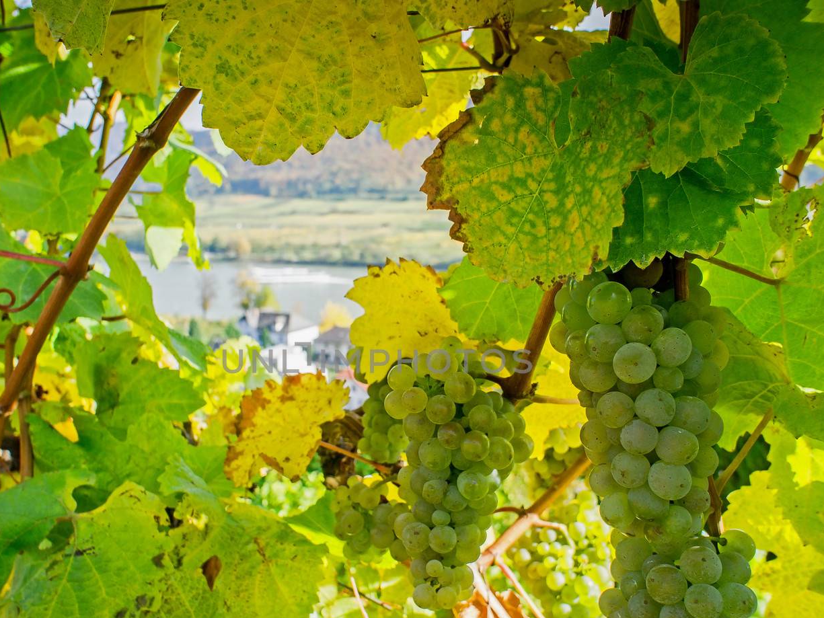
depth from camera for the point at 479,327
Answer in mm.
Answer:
about 397mm
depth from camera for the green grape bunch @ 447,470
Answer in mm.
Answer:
about 371mm
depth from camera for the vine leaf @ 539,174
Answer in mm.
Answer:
about 281mm
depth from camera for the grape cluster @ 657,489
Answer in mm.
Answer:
about 274mm
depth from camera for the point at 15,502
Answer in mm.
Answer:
about 421mm
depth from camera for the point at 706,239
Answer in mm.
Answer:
about 266mm
